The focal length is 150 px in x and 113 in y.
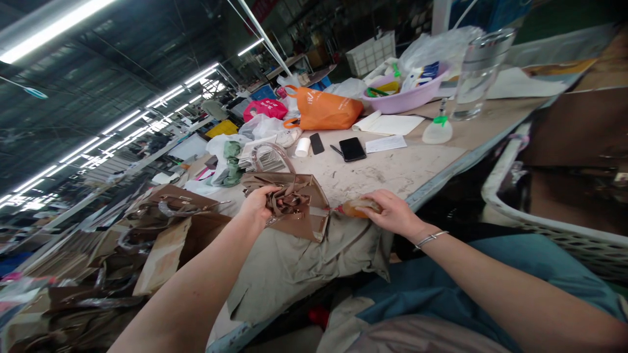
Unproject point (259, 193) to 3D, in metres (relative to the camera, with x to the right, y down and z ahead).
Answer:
(-0.104, 0.035, 0.313)

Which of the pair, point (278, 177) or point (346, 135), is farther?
point (346, 135)

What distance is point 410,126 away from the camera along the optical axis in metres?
0.532

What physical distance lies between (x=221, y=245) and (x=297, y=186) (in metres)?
0.185

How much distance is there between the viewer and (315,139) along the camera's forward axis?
0.776m

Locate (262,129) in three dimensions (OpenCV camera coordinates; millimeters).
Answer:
(-238, -352, 776)

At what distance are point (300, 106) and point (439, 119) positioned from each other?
22.85 inches

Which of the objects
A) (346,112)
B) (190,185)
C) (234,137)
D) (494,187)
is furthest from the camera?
(190,185)

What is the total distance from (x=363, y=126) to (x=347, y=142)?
0.125 metres

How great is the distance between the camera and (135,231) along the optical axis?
1.875 feet

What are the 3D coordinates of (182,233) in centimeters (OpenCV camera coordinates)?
(-42.2, 23.2, 50.3)

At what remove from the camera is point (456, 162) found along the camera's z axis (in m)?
0.384

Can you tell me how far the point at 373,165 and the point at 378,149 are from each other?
0.095 metres

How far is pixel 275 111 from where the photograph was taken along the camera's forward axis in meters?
1.121

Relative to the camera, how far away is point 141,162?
15.401ft

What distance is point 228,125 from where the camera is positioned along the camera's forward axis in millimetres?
3710

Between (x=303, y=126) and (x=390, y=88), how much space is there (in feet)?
1.444

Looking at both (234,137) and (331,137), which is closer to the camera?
(331,137)

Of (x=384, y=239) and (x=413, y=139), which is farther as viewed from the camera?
(x=413, y=139)

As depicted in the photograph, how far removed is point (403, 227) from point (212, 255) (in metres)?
0.317

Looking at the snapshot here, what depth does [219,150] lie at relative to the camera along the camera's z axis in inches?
28.57

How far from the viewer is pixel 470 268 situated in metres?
0.212

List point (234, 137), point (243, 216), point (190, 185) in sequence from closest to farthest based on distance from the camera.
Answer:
point (243, 216), point (234, 137), point (190, 185)
